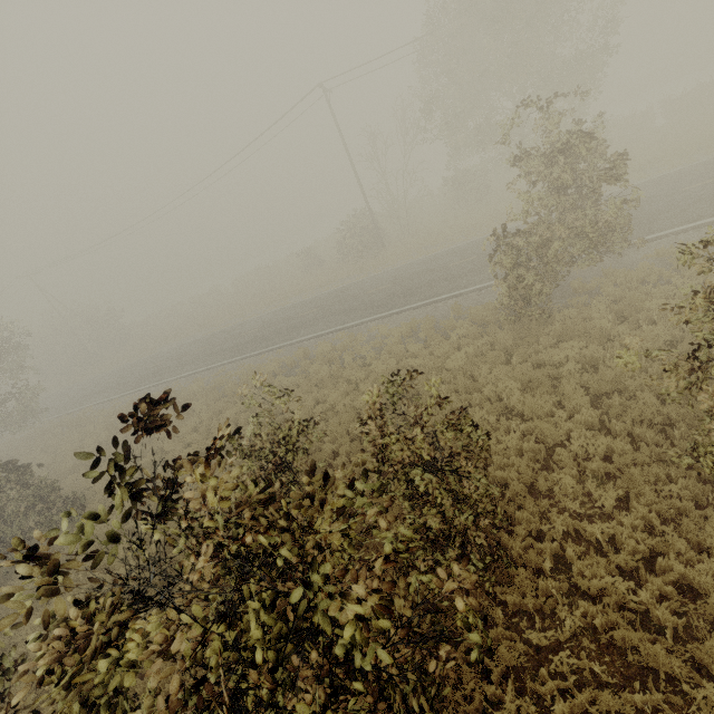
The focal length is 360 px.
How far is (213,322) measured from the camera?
3338cm

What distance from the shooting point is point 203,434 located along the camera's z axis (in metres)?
15.0

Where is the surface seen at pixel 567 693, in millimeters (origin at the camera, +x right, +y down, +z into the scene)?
(2862, 4578, 4859)

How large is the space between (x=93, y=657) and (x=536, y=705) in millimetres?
5795

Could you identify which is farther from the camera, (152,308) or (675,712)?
(152,308)

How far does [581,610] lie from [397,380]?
14.0 ft

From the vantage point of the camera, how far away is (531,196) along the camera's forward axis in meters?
10.5

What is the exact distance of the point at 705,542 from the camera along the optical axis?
5422 millimetres

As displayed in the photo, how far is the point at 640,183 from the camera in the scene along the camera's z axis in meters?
17.9

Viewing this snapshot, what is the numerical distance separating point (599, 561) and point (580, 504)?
4.31ft

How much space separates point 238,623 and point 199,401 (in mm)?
16750

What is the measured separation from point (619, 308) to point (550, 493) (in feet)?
21.9

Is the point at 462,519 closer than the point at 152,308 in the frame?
Yes

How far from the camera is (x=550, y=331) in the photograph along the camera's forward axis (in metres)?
11.3

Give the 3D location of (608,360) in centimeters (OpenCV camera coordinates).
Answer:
(671, 10, 952)

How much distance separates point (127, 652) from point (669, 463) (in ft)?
28.0

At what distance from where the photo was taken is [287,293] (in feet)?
98.6

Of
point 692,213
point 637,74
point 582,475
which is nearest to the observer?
point 582,475

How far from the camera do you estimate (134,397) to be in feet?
81.5

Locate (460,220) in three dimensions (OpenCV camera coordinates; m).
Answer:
(7.49, -9.92, 25.92)

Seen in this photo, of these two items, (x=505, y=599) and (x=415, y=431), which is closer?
(x=415, y=431)

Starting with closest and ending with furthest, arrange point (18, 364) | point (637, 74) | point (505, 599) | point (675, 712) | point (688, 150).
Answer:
point (675, 712), point (505, 599), point (688, 150), point (18, 364), point (637, 74)
